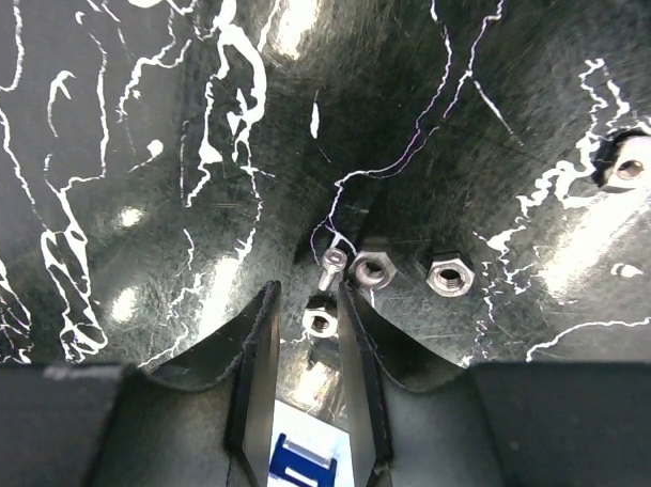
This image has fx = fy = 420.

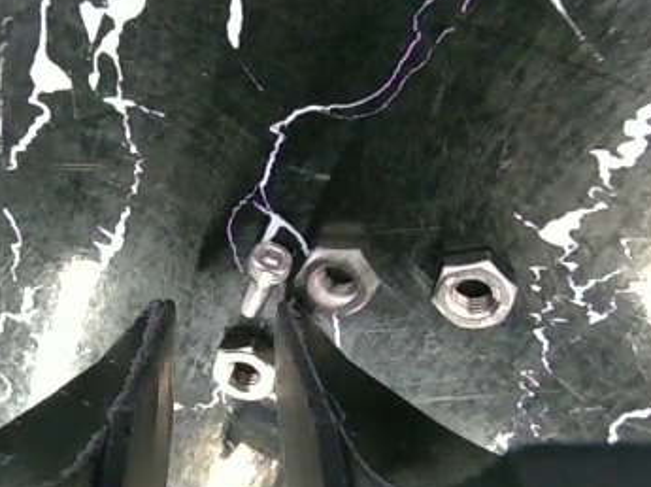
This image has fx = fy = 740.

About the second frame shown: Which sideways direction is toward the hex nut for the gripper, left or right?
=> right
